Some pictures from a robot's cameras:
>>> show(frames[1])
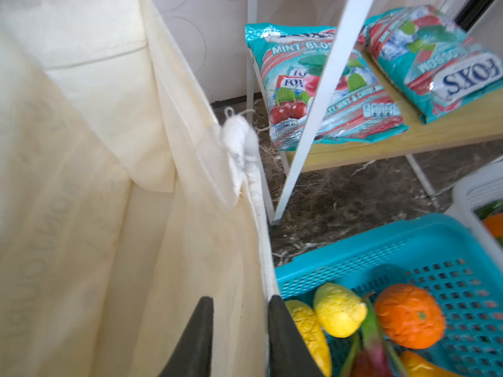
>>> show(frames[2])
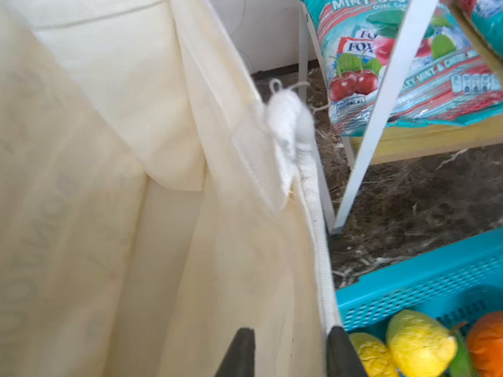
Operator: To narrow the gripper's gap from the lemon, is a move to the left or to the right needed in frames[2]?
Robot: Right.
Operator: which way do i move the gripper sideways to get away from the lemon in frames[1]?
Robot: Left.
